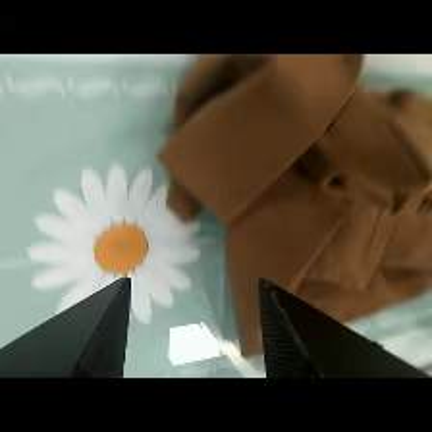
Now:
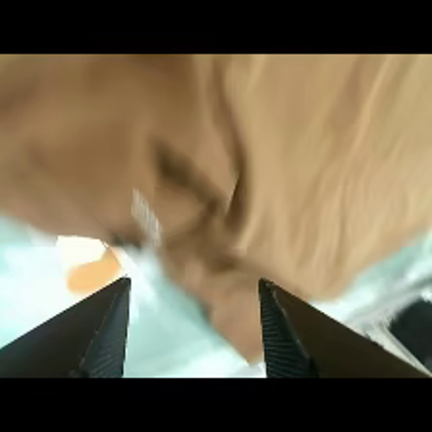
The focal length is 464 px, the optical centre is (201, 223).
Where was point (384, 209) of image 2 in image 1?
out of view
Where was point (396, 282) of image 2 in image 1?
out of view
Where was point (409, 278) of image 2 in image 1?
out of view
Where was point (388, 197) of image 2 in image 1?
out of view
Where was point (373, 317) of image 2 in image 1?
out of view
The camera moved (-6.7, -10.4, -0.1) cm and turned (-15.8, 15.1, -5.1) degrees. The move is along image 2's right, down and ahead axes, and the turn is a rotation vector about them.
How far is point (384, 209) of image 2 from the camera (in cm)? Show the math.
In image 1: out of view, so can't triangulate
Depth by eye ≈ 51.2 cm
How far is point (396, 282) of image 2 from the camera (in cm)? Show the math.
In image 1: out of view, so can't triangulate
Depth by eye ≈ 64.6 cm
